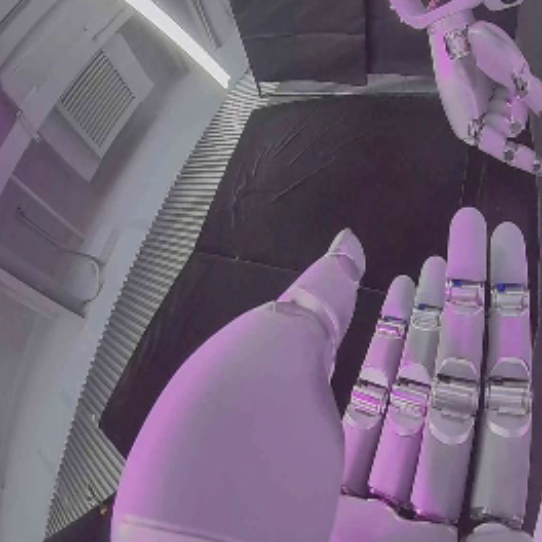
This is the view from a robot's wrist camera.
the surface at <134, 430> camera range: 3 ft
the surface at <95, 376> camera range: 4 ft
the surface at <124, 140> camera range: 6 ft
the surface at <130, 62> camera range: 6 ft
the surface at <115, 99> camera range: 6 ft
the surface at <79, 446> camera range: 4 ft
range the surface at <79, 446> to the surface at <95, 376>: 1 ft
